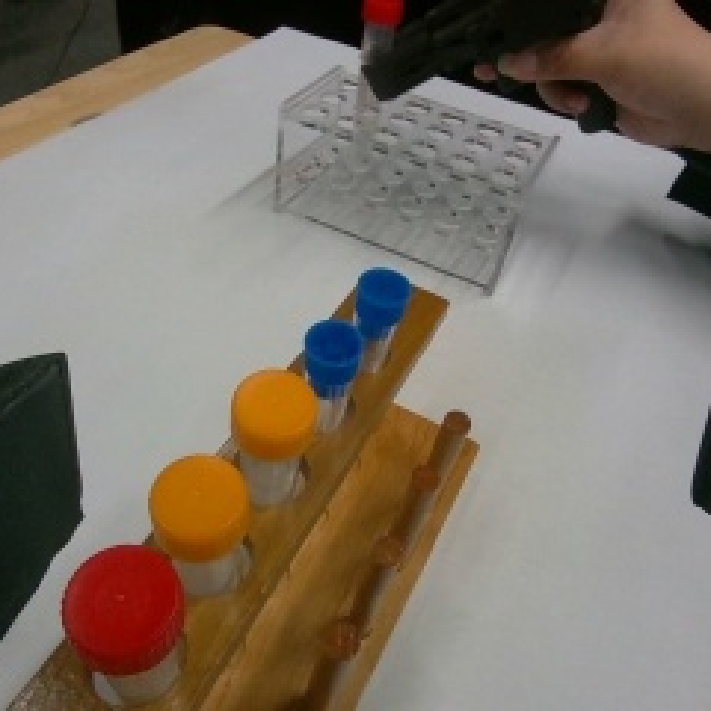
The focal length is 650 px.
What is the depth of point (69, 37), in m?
1.966
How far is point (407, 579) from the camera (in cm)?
24.5
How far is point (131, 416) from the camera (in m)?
0.302
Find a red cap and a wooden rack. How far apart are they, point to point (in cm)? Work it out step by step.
Red cap: at (125, 605), depth ≈ 11.4 cm
Wooden rack: at (395, 445), depth ≈ 28.7 cm
Gap across the image ≈ 6.7 cm
Depth gap = 28.7 - 11.4 = 17.3 cm
Total distance = √(gap across the image² + depth gap²) = √(6.7² + 17.3²) = 18.6 cm
